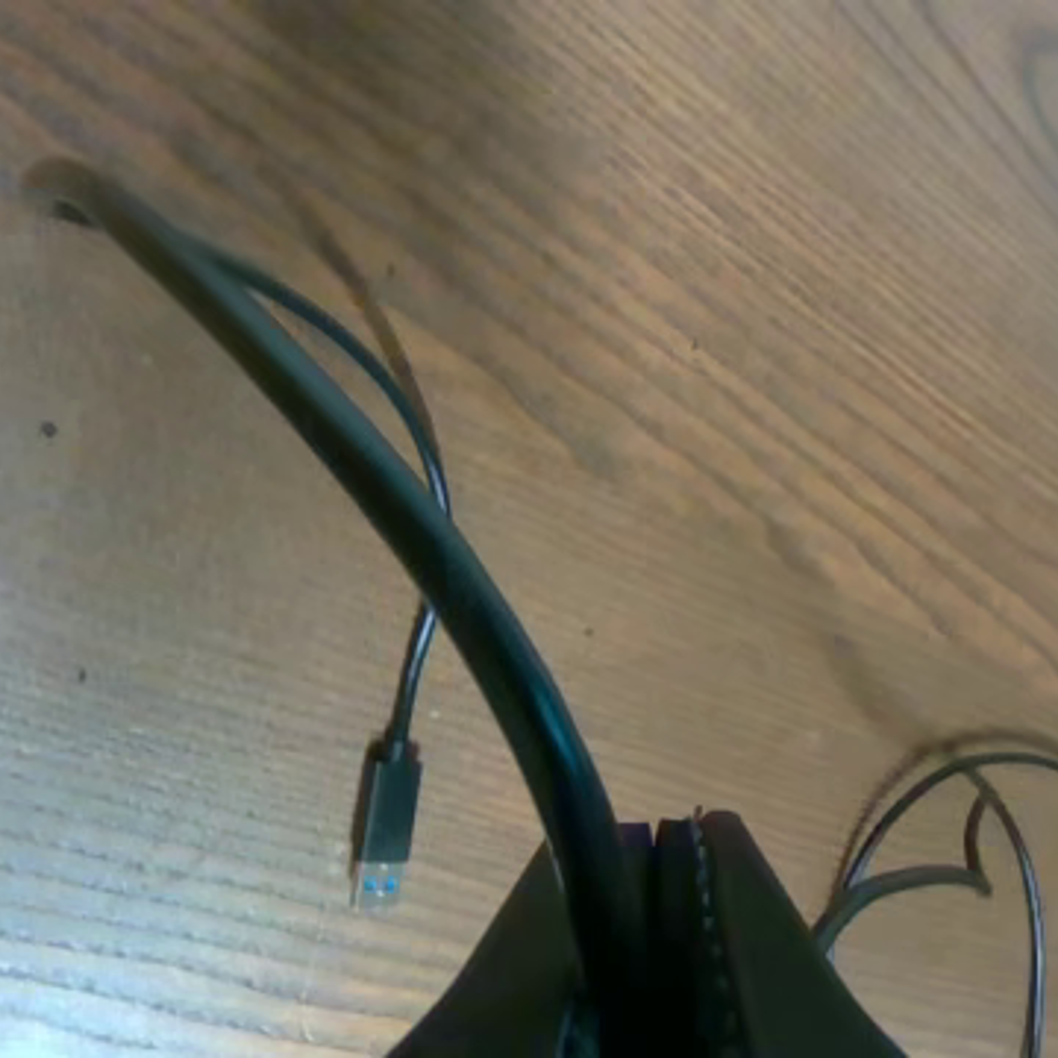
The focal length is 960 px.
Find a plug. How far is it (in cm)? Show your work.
Pixel: (389, 789)
Opposite edges: (375, 910), (392, 753)
Size in pixels = sqrt((392 - 375)**2 + (910 - 753)**2) = 158 px
Real size ~ 4.5 cm
Distance = focal length * real size / size in pixels = 960 * 4.5 / 158 = 27.3 cm
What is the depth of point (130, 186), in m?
0.23
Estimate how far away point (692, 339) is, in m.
0.32
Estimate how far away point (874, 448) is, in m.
0.36
